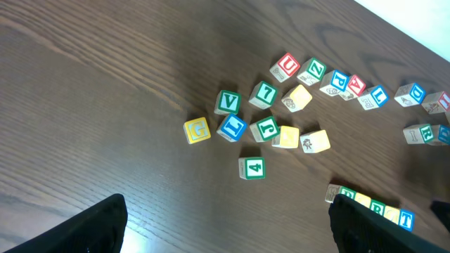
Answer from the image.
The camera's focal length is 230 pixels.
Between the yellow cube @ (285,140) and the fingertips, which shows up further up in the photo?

the yellow cube @ (285,140)

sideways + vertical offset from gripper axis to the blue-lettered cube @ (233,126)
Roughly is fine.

right 1 centimetre / down 7 centimetres

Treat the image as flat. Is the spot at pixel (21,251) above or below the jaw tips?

below

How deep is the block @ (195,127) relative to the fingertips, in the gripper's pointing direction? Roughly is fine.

21 centimetres

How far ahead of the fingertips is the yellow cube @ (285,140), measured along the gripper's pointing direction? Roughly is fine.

23 centimetres

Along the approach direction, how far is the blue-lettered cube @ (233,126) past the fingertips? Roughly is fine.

22 centimetres

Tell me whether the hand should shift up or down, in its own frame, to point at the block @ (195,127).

down

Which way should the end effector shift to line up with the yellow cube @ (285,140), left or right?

right

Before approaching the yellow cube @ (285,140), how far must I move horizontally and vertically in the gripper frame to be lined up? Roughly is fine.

right 9 centimetres and down 10 centimetres

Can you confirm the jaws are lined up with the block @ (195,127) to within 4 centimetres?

no

